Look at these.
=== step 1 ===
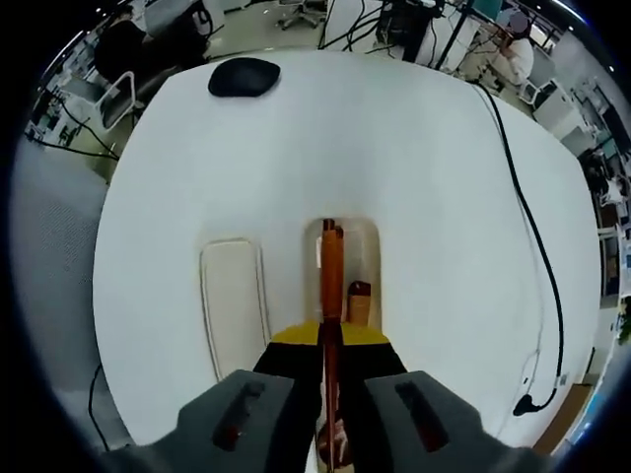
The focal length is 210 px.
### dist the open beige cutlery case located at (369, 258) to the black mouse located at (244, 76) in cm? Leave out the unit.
24.4

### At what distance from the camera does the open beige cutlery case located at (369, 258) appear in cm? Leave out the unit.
15.2

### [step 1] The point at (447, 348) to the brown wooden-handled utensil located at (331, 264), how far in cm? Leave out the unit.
13.2

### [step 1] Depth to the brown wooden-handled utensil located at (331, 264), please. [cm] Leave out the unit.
12.8

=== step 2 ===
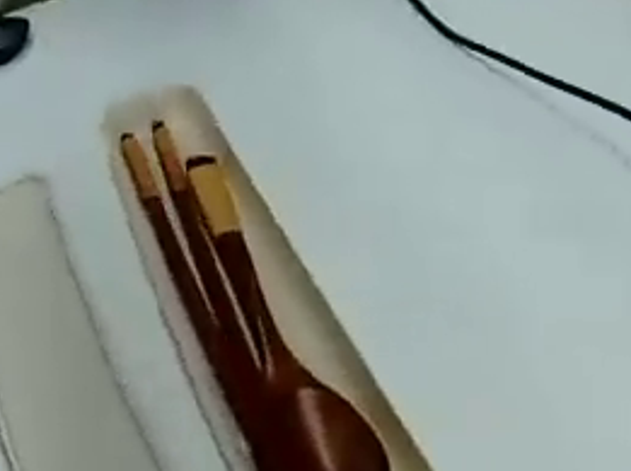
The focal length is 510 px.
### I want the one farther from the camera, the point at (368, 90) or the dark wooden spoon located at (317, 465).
point at (368, 90)

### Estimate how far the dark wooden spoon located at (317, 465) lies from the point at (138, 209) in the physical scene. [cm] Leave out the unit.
14.7

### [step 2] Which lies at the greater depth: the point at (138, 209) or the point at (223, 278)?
point at (138, 209)

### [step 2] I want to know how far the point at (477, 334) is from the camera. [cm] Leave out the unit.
19.7

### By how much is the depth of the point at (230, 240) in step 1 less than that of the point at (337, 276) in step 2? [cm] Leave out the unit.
5.6

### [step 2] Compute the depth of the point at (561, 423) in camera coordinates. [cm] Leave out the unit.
17.2

